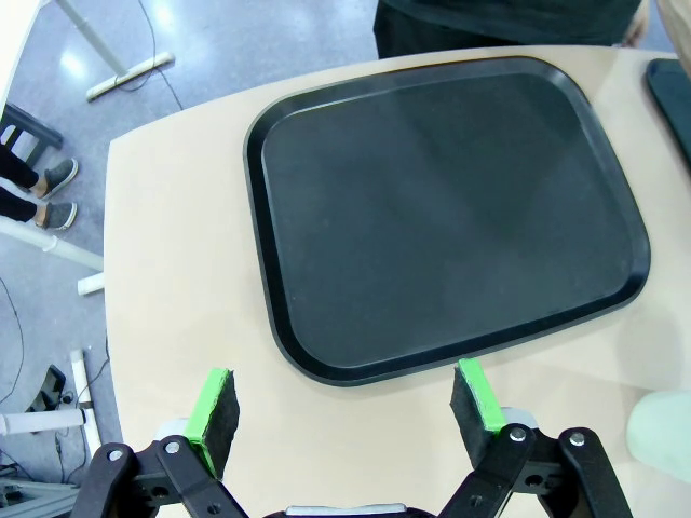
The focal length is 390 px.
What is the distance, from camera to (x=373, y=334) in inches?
11.77

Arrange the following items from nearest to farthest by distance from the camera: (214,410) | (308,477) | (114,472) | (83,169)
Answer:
(114,472) < (214,410) < (308,477) < (83,169)

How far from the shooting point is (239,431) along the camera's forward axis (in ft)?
0.96

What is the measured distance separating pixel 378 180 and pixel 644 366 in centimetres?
29.9

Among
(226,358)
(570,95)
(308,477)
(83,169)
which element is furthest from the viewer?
(83,169)

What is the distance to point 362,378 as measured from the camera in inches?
11.18

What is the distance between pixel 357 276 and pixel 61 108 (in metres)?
2.00

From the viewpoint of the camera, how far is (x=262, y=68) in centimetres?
137.4

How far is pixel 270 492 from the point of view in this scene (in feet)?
0.91

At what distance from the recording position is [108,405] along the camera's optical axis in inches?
43.58

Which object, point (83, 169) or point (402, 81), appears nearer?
point (402, 81)

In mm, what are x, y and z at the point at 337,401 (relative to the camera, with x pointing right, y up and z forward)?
(-6, -106, 292)

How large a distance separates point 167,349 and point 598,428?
38.1 cm

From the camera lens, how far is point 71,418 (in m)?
1.01

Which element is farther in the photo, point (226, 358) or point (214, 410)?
point (226, 358)

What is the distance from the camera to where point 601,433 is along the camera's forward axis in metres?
0.27

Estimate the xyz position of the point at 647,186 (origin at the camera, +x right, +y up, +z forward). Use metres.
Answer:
(0.310, 0.081, 0.310)

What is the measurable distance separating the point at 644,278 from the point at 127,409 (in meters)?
0.48

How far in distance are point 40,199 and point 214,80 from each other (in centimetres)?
92.0

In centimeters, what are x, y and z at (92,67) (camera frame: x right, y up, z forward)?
(-128.3, 100.7, 151.1)

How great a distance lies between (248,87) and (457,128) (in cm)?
125.5

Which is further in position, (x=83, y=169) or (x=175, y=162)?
(x=83, y=169)

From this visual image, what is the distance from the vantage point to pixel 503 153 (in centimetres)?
32.6
